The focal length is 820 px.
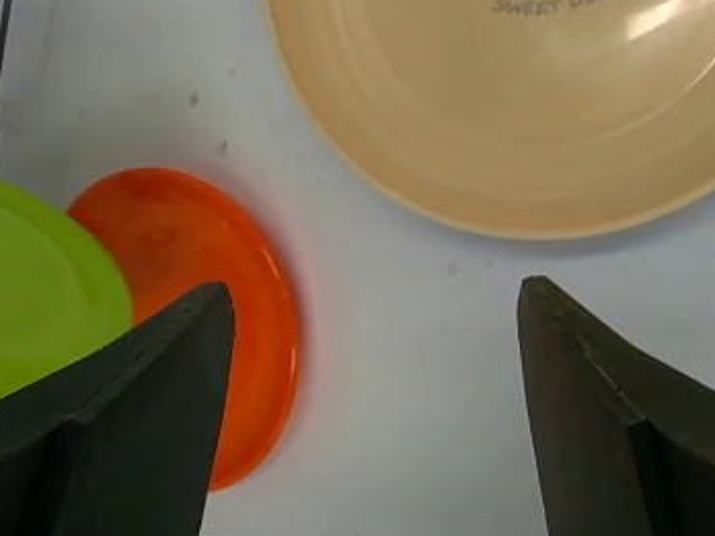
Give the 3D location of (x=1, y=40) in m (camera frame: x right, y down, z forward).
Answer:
(-0.182, -0.116, 0.413)

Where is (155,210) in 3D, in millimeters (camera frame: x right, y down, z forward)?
(-94, -27, 382)

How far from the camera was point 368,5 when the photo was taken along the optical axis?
293mm

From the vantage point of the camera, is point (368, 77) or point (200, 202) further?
point (200, 202)

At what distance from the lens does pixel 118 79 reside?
39.0cm

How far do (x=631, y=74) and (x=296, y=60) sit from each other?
116 mm

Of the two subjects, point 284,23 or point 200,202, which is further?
point 200,202

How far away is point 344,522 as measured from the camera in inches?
14.49

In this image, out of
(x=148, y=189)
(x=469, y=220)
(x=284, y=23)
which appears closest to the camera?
(x=469, y=220)

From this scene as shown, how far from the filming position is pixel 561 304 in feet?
0.41

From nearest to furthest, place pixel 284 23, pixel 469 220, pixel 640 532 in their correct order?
pixel 640 532 → pixel 469 220 → pixel 284 23

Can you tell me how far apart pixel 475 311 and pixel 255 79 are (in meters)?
0.14

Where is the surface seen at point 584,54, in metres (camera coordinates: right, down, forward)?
(0.076, -0.071, 0.263)

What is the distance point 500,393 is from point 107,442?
248 millimetres

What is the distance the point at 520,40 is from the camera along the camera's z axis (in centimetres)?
27.2

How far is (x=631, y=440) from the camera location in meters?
0.08

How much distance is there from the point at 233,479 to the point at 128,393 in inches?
11.45

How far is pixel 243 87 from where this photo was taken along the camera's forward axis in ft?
1.17

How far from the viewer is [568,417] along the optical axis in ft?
0.34

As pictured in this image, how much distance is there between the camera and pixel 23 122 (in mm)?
424

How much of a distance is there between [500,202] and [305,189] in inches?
4.20

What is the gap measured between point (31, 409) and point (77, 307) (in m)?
0.23

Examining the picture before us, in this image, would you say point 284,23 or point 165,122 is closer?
point 284,23
